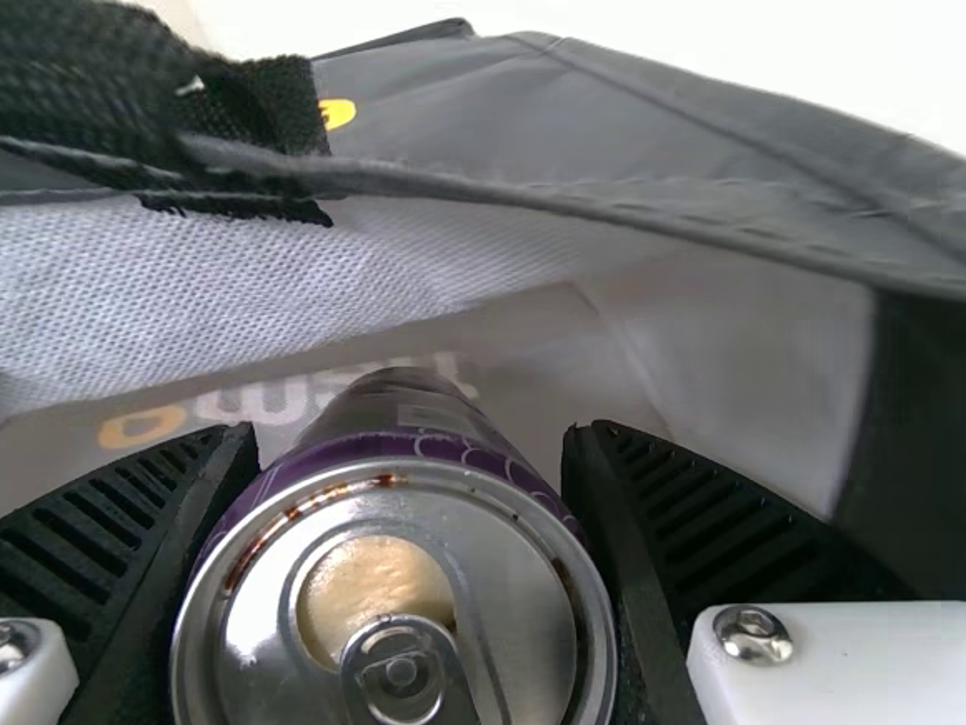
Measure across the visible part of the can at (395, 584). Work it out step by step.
Real size: about 5.0 cm
Endpoints: (190, 584), (602, 584)
Apparent size = 602 - 190 = 412 px
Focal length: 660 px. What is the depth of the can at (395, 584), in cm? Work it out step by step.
Distance from the camera = focal length * real size / apparent size = 660 * 5.0 / 412 = 8.0 cm
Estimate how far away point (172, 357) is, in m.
0.11
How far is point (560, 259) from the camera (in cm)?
10.5
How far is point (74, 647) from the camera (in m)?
0.07
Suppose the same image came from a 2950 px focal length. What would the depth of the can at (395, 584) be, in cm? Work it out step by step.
Distance from the camera = focal length * real size / apparent size = 2950 * 5.0 / 412 = 35.8 cm
